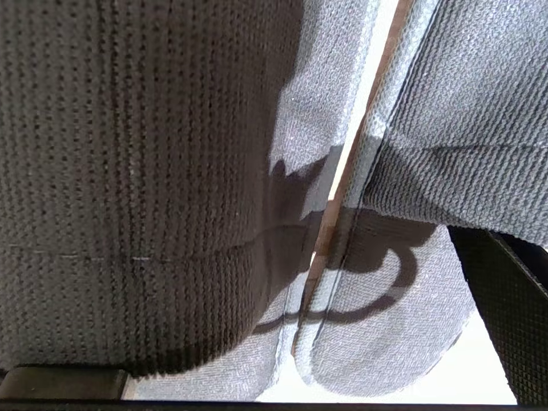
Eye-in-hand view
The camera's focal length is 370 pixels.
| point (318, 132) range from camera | 11.8 cm |
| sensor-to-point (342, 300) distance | 15.0 cm |
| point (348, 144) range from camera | 12.1 cm |
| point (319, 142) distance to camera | 11.9 cm |
